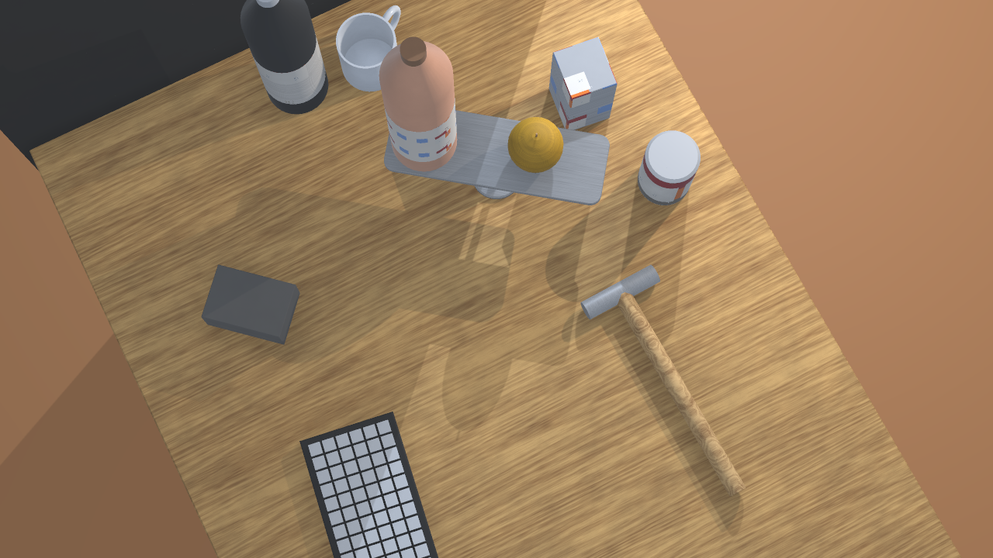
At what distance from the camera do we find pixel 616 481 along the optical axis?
1982mm

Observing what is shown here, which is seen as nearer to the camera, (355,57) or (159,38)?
(159,38)

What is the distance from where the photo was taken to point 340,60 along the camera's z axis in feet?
6.755

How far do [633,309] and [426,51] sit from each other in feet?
1.688

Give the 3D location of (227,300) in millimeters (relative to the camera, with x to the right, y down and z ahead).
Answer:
(-359, 29, 1988)

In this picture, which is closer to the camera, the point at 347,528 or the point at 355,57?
the point at 347,528

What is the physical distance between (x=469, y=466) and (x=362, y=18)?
0.635m

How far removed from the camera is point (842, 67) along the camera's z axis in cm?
306.1

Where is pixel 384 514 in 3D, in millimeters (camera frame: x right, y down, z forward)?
(-147, 309, 1952)

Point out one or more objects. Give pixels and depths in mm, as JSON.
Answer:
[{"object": "can", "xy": [668, 167], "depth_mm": 1973}, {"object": "hammer", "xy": [664, 366], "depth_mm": 1994}]

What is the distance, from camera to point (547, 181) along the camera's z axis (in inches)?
77.75

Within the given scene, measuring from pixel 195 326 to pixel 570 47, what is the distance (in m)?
0.634

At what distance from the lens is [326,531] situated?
1950mm

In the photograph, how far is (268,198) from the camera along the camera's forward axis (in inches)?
81.67

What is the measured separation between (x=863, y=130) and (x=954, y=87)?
0.213m

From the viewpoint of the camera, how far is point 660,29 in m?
3.079

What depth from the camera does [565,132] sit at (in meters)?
1.992

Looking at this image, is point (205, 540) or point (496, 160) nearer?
point (496, 160)
